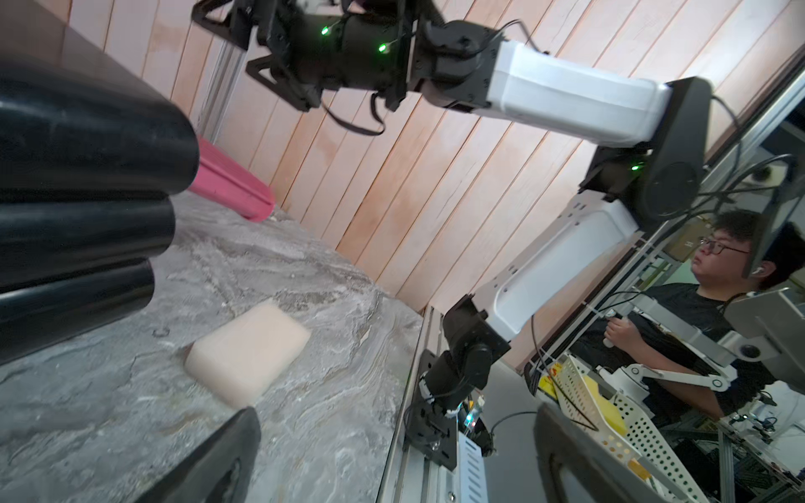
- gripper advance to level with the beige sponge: 13.1 cm
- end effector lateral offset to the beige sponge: 14.4 cm left
